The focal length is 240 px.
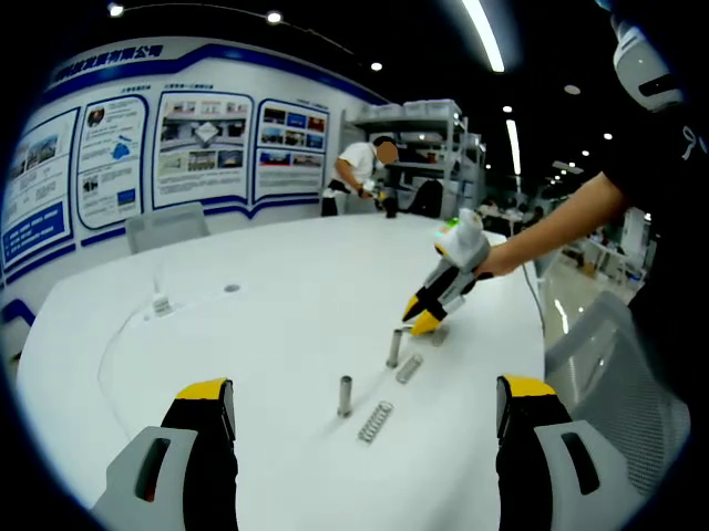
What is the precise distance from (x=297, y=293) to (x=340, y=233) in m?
0.575

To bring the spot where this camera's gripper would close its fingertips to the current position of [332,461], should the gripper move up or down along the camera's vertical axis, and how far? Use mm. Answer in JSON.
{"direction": "down", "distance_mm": 121}

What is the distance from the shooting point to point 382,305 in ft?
1.492

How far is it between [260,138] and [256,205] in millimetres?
685

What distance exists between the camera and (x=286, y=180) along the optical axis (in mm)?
2320

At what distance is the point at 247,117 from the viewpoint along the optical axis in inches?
66.30

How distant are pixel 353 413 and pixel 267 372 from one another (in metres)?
0.123

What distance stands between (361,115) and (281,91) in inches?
46.41

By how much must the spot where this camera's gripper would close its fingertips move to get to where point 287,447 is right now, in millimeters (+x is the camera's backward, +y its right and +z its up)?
(-58, -75, -114)

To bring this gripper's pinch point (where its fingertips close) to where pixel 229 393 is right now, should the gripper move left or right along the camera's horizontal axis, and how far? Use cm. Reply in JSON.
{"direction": "left", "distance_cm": 6.7}

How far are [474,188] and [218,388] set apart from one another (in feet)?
12.530

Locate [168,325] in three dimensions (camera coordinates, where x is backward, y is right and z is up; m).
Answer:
(-0.304, -0.340, -0.097)

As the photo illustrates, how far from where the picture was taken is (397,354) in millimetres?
292

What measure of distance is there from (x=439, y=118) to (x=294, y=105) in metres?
1.546

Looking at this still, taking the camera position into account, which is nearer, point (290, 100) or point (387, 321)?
point (387, 321)

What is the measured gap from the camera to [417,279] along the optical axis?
595mm

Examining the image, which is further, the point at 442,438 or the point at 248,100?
the point at 248,100

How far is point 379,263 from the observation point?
67.7cm

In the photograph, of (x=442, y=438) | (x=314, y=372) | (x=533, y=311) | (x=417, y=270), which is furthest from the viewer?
(x=417, y=270)

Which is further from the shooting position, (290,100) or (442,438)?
(290,100)

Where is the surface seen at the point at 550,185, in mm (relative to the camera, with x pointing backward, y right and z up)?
(-3698, 4191, 1900)

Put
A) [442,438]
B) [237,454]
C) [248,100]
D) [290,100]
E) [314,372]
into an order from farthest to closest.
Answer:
1. [290,100]
2. [248,100]
3. [314,372]
4. [442,438]
5. [237,454]

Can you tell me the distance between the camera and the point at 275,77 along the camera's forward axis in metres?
1.671

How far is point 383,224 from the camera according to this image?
1.317 meters

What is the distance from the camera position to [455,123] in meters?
2.060

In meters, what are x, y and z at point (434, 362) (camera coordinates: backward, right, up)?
(-0.309, 0.106, -0.132)

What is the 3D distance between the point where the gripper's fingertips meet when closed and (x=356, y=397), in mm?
159
